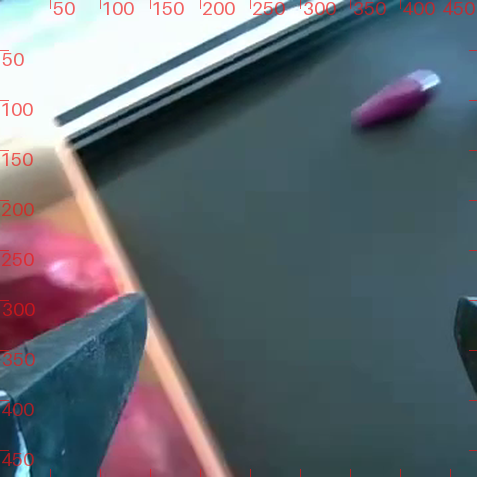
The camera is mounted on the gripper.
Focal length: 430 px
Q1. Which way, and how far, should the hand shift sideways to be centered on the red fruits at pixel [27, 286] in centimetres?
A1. Close to 12.3 centimetres to the left.

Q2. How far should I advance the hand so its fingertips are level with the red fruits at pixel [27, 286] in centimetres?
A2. Looks like 9.9 centimetres.

